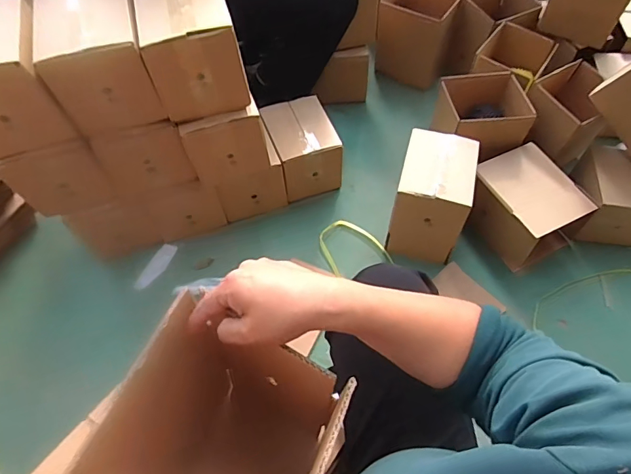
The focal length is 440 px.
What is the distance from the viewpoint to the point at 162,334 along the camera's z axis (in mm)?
383

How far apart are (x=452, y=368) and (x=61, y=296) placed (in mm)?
997

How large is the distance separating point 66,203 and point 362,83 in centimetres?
90.5

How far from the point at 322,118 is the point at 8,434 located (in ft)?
3.107

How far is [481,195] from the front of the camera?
3.323 ft

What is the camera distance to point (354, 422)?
0.589 metres

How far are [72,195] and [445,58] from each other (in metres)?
1.187

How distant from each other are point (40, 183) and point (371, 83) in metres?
1.046

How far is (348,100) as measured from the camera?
1470 millimetres

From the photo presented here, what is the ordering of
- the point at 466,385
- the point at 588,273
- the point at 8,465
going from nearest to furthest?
the point at 466,385
the point at 8,465
the point at 588,273

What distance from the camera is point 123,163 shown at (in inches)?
36.91

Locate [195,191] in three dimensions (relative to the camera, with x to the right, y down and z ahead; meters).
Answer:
(-0.267, -0.103, 1.033)

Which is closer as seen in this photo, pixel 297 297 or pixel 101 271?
pixel 297 297

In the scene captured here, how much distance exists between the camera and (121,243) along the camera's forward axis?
1.074 m

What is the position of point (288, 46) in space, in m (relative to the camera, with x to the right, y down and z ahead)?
(-0.070, -0.535, 1.259)

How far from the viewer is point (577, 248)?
109.2 cm

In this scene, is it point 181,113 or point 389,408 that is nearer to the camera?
point 389,408

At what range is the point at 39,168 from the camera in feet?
2.903

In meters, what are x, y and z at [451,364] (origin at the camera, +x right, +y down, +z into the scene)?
(0.119, 0.111, 0.373)

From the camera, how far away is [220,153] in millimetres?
970

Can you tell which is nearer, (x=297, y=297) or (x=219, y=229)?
(x=297, y=297)

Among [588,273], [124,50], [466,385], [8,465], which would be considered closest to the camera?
[466,385]

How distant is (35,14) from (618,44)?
5.210 ft
